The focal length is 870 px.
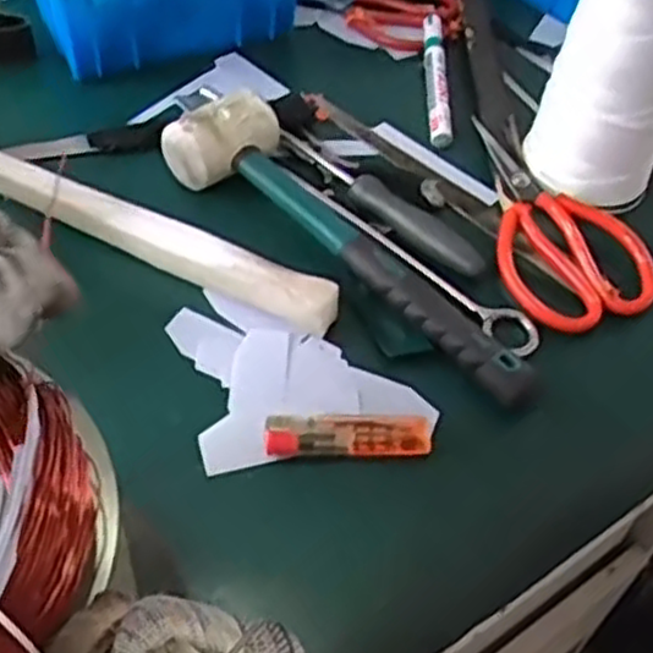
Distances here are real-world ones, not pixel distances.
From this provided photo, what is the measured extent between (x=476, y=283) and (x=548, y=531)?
0.628 feet

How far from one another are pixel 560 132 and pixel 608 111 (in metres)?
0.038

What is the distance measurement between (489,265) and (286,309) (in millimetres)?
132

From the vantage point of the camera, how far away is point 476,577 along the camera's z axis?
2.066ft

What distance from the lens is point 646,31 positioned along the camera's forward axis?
19.78 inches

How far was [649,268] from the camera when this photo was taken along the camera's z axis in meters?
0.536

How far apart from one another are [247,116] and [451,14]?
240 millimetres

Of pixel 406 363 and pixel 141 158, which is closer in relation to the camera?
pixel 406 363

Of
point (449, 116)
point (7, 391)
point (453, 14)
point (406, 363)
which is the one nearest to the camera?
point (7, 391)

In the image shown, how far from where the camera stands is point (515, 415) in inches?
19.24

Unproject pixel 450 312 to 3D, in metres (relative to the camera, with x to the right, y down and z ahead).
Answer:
(0.071, -0.008, 0.500)

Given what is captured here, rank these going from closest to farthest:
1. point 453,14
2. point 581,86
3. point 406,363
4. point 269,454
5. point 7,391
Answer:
point 7,391 < point 269,454 < point 406,363 < point 581,86 < point 453,14

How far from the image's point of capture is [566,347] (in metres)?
0.535

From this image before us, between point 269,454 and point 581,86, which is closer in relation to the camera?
point 269,454

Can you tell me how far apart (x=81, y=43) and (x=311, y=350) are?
0.998ft

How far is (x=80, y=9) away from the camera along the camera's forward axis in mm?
608

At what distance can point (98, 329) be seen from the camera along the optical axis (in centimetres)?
49.9

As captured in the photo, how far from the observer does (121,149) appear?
593 mm

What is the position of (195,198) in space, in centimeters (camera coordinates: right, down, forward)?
(-8.8, -8.5, 57.9)

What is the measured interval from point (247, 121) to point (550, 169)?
0.688 ft

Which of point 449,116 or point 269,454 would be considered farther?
point 449,116

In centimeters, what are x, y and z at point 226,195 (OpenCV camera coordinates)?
(-6.6, -8.7, 57.1)

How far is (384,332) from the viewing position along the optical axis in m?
0.503
